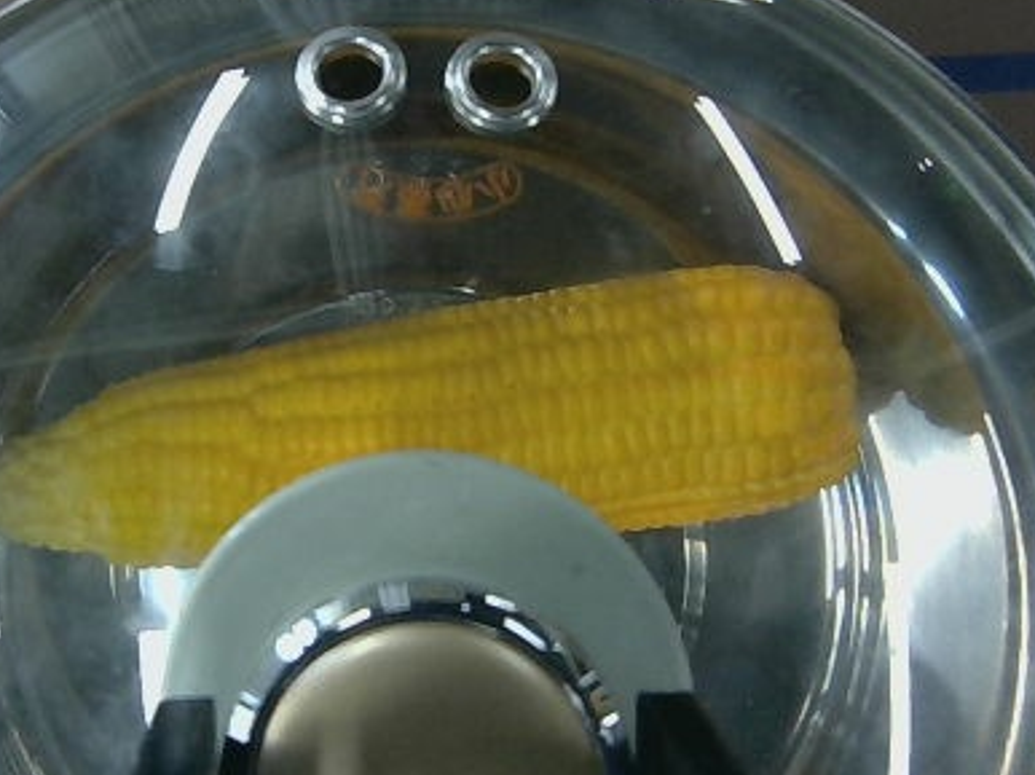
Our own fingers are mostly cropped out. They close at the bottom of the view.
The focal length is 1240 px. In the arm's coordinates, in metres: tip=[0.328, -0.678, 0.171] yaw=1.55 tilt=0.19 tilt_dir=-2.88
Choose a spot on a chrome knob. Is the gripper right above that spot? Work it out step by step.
Chrome knob: at (427, 773)
Where the gripper would land: (424, 760)
Offset right in the image ~ 0.000 m
Offset up in the image ~ 0.004 m
Image right, in the arm's axes = (cos(yaw), sin(yaw)) = (cos(1.55), sin(1.55)) = (0.021, 1.000)
Image up, in the arm's axes = (-sin(yaw), cos(yaw)) = (-1.000, 0.021)
Move = offset right * image right + offset up * image up = 0.000 * (0.021, 1.000) + 0.004 * (-1.000, 0.021) = (-0.004, 0.000) m
Target = tip + move = (0.328, -0.678) + (-0.004, 0.000) = (0.324, -0.678) m
Length of the move = sqrt((-0.004)**2 + 0.000**2) = 0.004 m
Lined up (within 0.02 m)? 0.004 < 0.02, so yes
